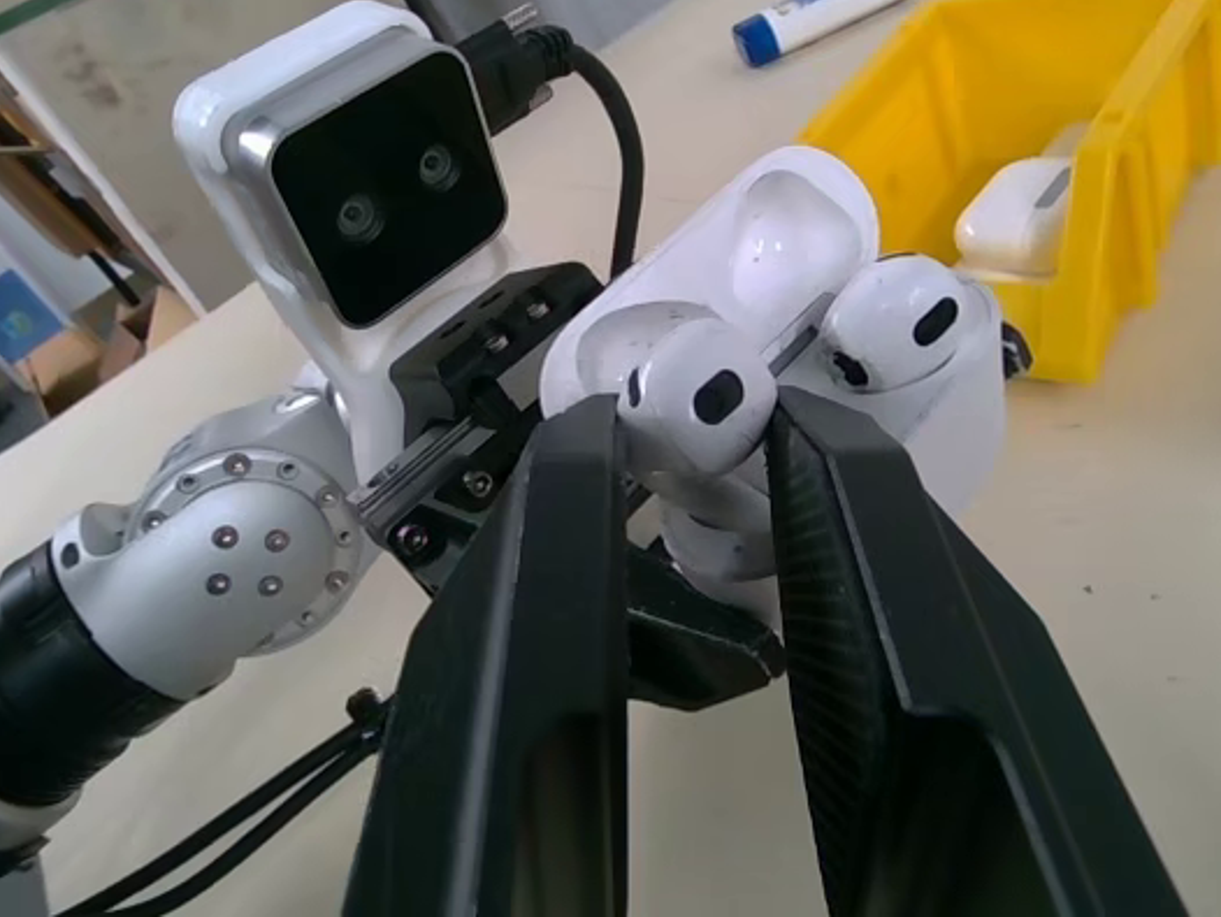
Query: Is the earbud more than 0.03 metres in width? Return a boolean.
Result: False
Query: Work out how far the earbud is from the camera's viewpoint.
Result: ~0.10 metres
